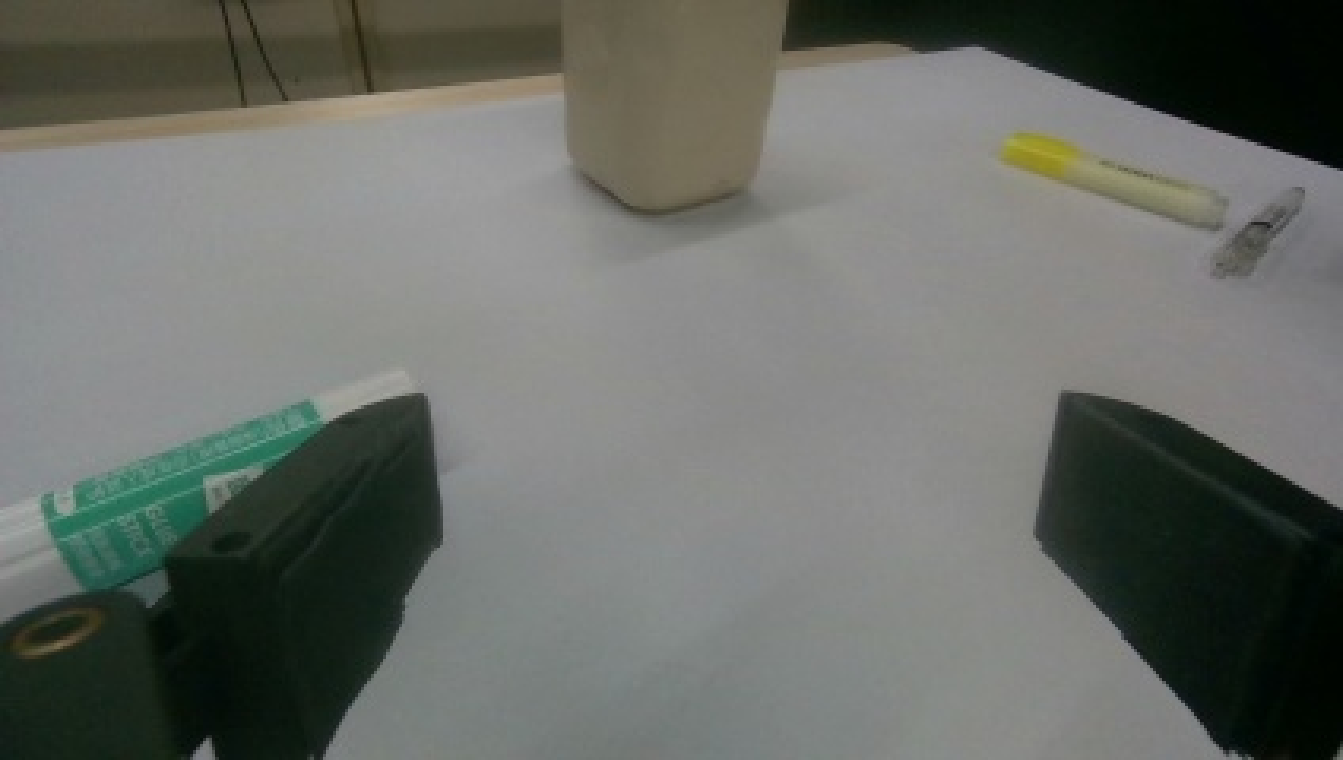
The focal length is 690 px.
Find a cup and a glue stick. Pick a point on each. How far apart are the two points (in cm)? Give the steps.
Cup: at (676, 96), depth ≈ 28.8 cm
Glue stick: at (172, 476), depth ≈ 16.2 cm
Gap in the image plane ≈ 18.6 cm
Depth gap = 28.8 - 16.2 = 12.6 cm
Straight-line distance = √(gap in the image plane² + depth gap²) = √(18.6² + 12.6²) = 22.5 cm
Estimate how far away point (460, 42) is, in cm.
144.7
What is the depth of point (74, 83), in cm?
114.6
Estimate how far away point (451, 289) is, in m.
0.270
